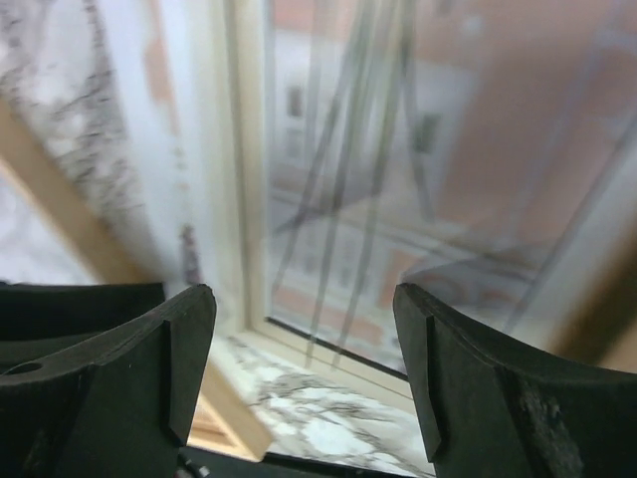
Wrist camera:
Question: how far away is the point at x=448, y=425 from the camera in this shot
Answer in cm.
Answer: 9.4 cm

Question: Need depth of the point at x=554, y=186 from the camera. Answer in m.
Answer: 0.102 m

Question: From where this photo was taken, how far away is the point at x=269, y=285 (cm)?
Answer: 18.3 cm

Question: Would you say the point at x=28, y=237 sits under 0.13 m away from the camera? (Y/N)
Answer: N

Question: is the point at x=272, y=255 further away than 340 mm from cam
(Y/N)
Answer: N

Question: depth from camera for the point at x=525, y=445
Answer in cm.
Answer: 6.1 cm

